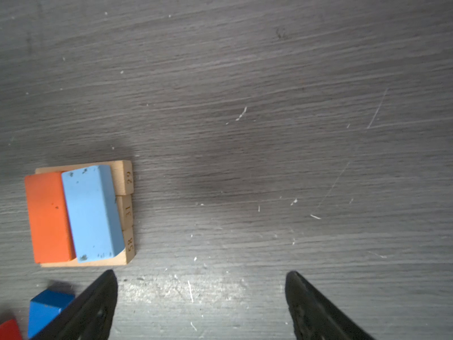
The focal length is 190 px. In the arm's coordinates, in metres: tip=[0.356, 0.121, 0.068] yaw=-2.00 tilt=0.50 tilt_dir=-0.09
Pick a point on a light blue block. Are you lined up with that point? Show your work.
Light blue block: at (91, 212)
Going straight down, the gripper lands at: (214, 239)
Gap right in the picture ≈ -0.081 m
Gap up in the picture ≈ 0.023 m
Picture right, in the arm's axes = (cos(yaw), sin(yaw)) = (cos(-2.00), sin(-2.00)) = (-0.416, -0.909)
Picture up, in the arm's axes = (-sin(yaw), cos(yaw)) = (0.909, -0.416)
Move = gap right × picture right + gap up × picture up = -0.081 × (-0.416, -0.909) + 0.023 × (0.909, -0.416) = (0.055, 0.064) m
New position = tip + move = (0.356, 0.121) + (0.055, 0.064) = (0.411, 0.185) m
Length of the move = √(0.055² + 0.064²) = 0.084 m
Lined up (within 0.02 m)? 0.084 ≥ 0.02, so no
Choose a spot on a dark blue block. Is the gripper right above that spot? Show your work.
Dark blue block: at (45, 309)
Going straight down, the gripper lands at: (214, 239)
Gap right in the picture ≈ -0.138 m
Gap up in the picture ≈ -0.057 m
Picture right, in the arm's axes = (cos(yaw), sin(yaw)) = (cos(-2.00), sin(-2.00)) = (-0.416, -0.909)
Picture up, in the arm's axes = (-sin(yaw), cos(yaw)) = (0.909, -0.416)
Move = gap right × picture right + gap up × picture up = -0.138 × (-0.416, -0.909) + (-0.057) × (0.909, -0.416) = (0.006, 0.149) m
New position = tip + move = (0.356, 0.121) + (0.006, 0.149) = (0.362, 0.270) m
Length of the move = √(0.006² + 0.149²) = 0.149 m
Lined up (within 0.02 m)? 0.149 ≥ 0.02, so no
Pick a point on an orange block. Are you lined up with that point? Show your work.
Orange block: at (48, 217)
Going straight down, the gripper lands at: (214, 239)
Gap right in the picture ≈ -0.116 m
Gap up in the picture ≈ 0.018 m
Picture right, in the arm's axes = (cos(yaw), sin(yaw)) = (cos(-2.00), sin(-2.00)) = (-0.416, -0.909)
Picture up, in the arm's axes = (-sin(yaw), cos(yaw)) = (0.909, -0.416)
Move = gap right × picture right + gap up × picture up = -0.116 × (-0.416, -0.909) + 0.018 × (0.909, -0.416) = (0.065, 0.098) m
New position = tip + move = (0.356, 0.121) + (0.065, 0.098) = (0.421, 0.219) m
Length of the move = √(0.065² + 0.098²) = 0.118 m
Lined up (within 0.02 m)? 0.118 ≥ 0.02, so no
